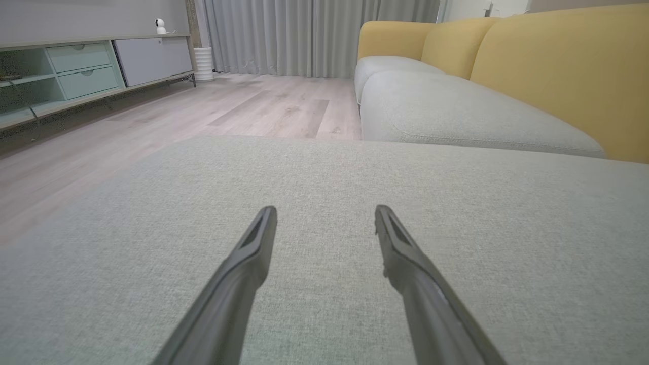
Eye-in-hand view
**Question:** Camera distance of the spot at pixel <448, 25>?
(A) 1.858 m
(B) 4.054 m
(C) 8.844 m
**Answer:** A

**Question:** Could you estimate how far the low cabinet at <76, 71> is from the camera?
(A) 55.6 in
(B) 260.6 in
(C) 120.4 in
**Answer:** A

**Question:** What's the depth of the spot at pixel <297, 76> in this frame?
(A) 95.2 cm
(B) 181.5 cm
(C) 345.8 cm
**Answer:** C

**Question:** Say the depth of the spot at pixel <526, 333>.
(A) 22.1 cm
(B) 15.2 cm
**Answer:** B

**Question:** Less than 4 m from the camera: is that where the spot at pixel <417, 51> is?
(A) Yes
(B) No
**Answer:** A

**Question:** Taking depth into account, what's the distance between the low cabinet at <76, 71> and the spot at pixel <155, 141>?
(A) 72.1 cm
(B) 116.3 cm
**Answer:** A

